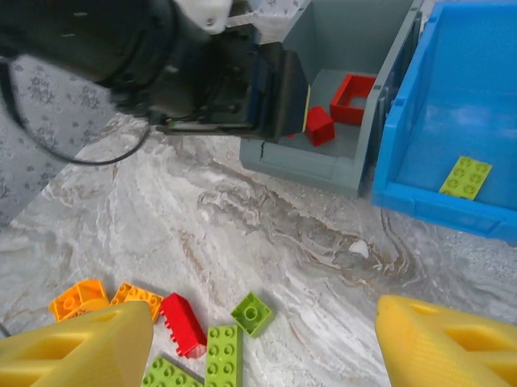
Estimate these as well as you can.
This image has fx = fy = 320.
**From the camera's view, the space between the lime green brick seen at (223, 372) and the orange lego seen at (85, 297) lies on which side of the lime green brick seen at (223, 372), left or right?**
left

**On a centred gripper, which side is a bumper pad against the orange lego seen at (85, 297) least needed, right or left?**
right

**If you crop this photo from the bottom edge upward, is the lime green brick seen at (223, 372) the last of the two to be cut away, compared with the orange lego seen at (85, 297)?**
no

